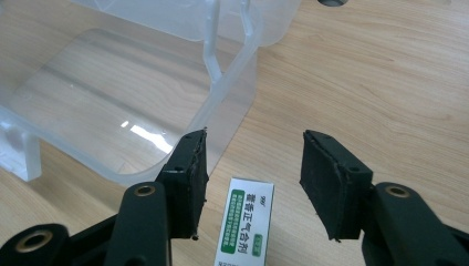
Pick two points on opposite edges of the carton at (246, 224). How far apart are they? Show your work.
Real span: about 2.7 cm
Endpoints: (222, 221), (269, 228)
Span in pixels = sqrt((269 - 222)^2 + (228 - 221)^2) = 48 px
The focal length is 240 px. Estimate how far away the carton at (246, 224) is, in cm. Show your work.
Distance = focal length * real span / span in pixels = 240 * 2.7 / 48 = 13.5 cm
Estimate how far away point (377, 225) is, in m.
0.06
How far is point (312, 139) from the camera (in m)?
0.10
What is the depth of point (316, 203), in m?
0.09
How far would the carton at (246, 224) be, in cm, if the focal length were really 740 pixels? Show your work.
Distance = focal length * real span / span in pixels = 740 * 2.7 / 48 = 41.6 cm
